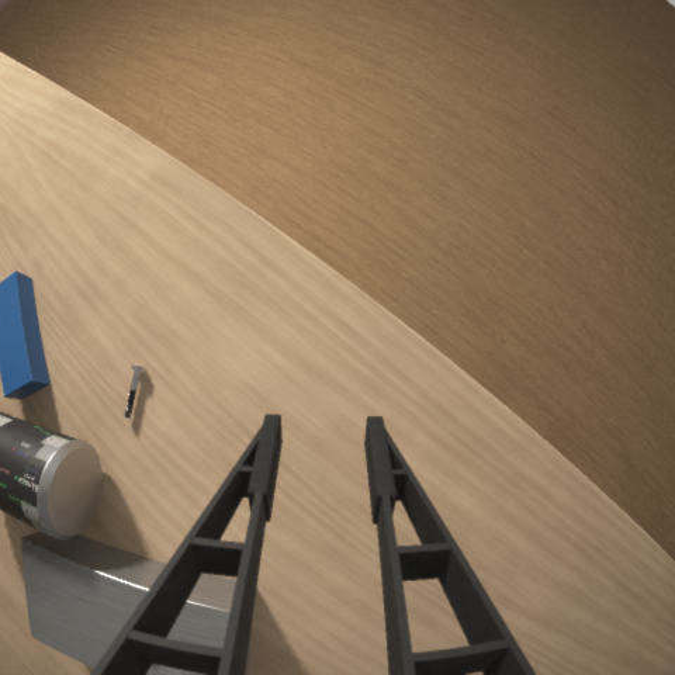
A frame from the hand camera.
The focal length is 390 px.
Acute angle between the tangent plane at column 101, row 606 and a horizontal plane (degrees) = 0°
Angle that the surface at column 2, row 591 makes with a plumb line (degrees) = 90°
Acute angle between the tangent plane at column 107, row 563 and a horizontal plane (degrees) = 90°
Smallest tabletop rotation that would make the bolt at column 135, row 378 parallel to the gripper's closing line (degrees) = 79°
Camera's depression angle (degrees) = 79°
